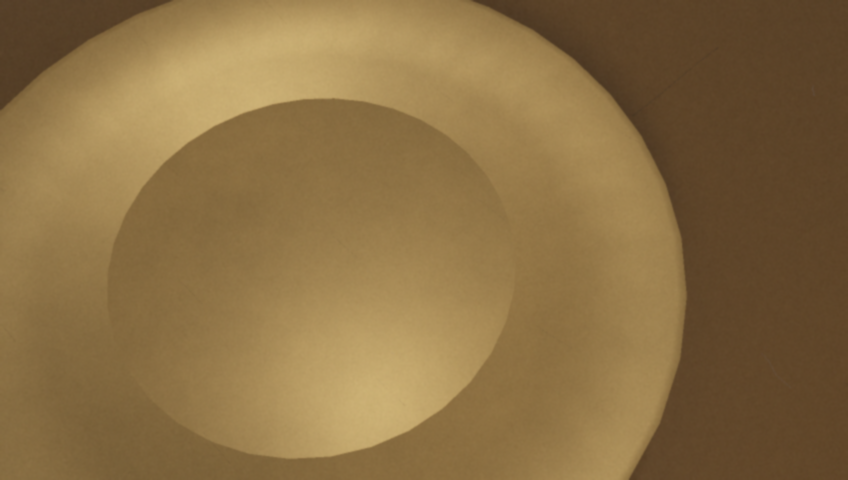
How far from the camera would you say the point at (623, 81) is?
Answer:
approximately 299 mm
Compare the depth of the plate @ (330, 253) and the point at (630, 107); which is closer to the camera?
Answer:
the plate @ (330, 253)
Find the distance between the point at (111, 67) and the camera.
Answer:
approximately 270 mm
What's the camera depth reading for the point at (379, 5)?
Answer:
approximately 292 mm
So how far away from us is the point at (732, 149) in this picture?
Answer:
approximately 281 mm
How far from the camera would you say the point at (687, 140) is?
Answer:
approximately 283 mm
